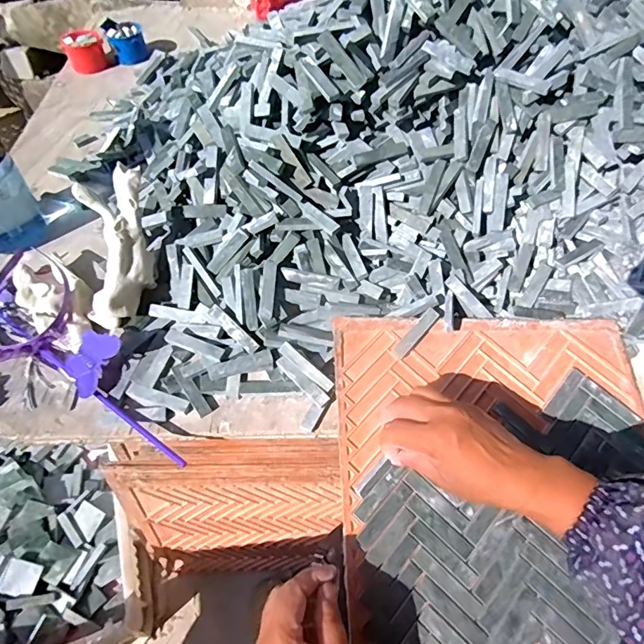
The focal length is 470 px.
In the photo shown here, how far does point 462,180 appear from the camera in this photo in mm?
523

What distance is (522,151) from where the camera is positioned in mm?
541

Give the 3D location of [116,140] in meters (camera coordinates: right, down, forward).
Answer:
(-0.298, -0.263, 0.684)

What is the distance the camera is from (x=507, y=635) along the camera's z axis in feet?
1.21

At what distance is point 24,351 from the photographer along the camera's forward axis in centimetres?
46.6

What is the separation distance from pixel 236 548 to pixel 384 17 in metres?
0.74

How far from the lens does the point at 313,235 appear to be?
1.656ft

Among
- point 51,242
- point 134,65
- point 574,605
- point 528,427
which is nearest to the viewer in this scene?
point 574,605

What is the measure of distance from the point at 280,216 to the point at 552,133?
1.055ft

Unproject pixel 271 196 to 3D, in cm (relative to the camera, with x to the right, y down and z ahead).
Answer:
(-5.3, -13.1, 49.4)

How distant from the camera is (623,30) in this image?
1.721ft

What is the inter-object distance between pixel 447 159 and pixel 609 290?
226 millimetres

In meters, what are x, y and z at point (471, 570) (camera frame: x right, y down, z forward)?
(0.122, 0.203, 0.387)

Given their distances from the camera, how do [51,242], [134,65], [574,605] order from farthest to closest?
[134,65], [51,242], [574,605]

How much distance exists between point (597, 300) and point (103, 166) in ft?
2.08

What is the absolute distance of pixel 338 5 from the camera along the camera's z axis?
489 mm

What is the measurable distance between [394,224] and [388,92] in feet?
0.44

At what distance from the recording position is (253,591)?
0.79m

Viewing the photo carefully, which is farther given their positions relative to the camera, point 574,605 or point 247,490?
point 247,490

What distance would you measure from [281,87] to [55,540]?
2.434 ft

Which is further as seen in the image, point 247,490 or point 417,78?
point 247,490

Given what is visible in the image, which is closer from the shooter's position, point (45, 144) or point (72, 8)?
point (45, 144)

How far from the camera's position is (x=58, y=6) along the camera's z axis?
101.1 cm
